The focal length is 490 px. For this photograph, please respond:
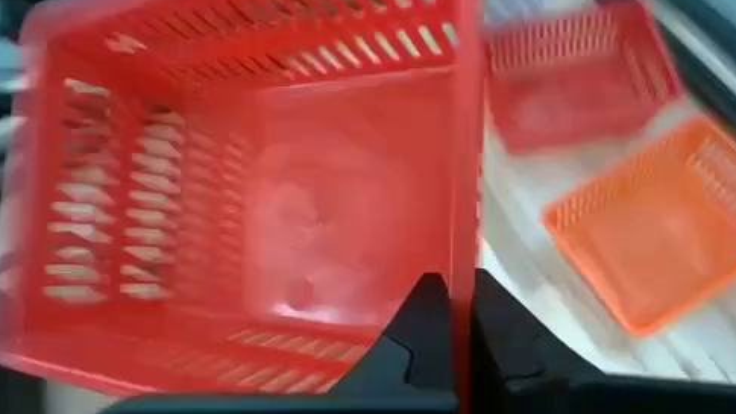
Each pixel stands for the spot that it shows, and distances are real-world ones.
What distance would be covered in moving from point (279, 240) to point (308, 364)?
0.195ft

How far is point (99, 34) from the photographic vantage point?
0.619 ft

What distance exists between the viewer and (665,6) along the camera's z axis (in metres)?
0.461

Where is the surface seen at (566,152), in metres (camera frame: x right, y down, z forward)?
(0.182, -0.050, 0.437)

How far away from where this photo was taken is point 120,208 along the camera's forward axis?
211mm

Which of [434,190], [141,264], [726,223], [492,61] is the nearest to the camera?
[434,190]

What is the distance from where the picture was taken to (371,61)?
0.187 meters

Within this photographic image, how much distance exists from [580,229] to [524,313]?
0.350m

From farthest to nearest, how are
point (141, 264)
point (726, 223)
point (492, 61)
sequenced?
point (492, 61) > point (726, 223) > point (141, 264)

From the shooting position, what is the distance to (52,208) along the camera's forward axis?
19.0 centimetres

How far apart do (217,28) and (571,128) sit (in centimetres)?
32.6

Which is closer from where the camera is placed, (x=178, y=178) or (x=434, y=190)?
(x=434, y=190)

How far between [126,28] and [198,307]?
114 millimetres

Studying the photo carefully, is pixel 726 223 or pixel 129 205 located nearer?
pixel 129 205

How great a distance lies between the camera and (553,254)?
0.405 m

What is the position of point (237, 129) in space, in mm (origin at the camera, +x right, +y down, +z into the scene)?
(-57, -34, 217)

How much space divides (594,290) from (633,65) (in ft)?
0.719

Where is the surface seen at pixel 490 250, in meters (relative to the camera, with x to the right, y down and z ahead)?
(0.107, 0.038, 0.421)

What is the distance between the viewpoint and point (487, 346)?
69 millimetres

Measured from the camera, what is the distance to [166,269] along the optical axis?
21.6cm

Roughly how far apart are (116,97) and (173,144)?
30 mm

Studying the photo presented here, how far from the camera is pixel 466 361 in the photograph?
0.080 meters
